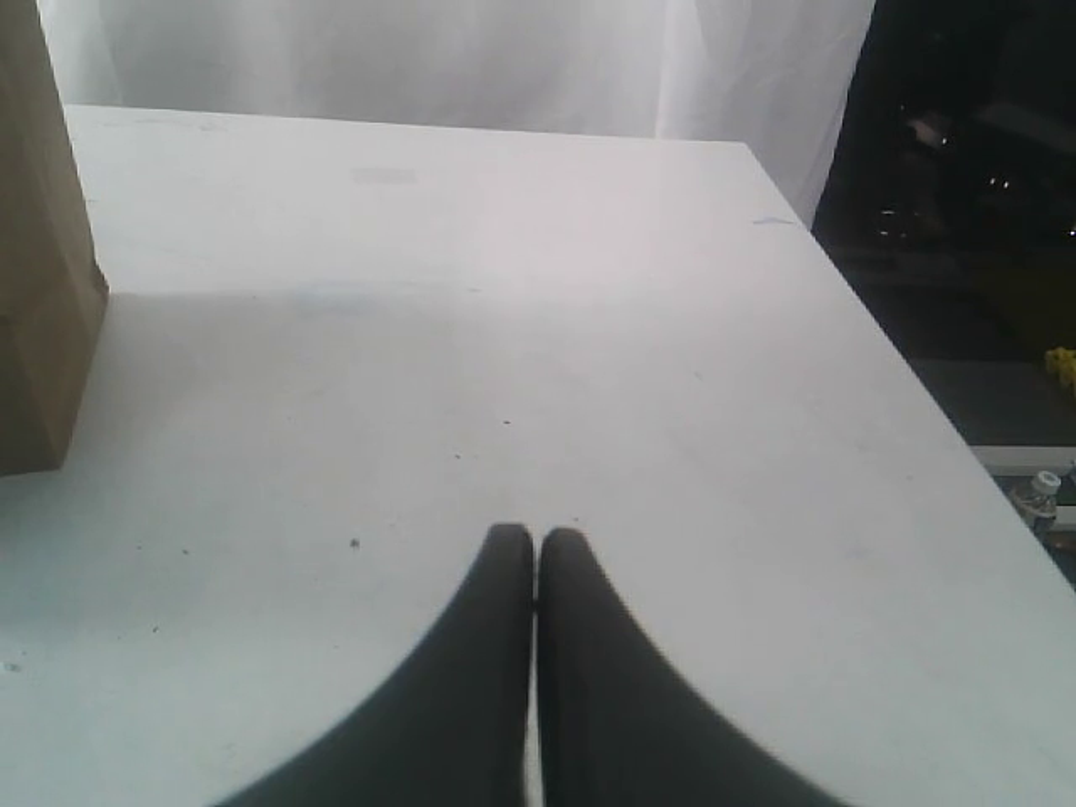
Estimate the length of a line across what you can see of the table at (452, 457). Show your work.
Actual size: about 42.5 cm
Edges: (69, 457), (972, 457)
Size in the image = 972 - 69 = 903 px
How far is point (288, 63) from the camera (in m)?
0.734
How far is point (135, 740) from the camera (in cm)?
26.5
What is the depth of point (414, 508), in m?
0.356
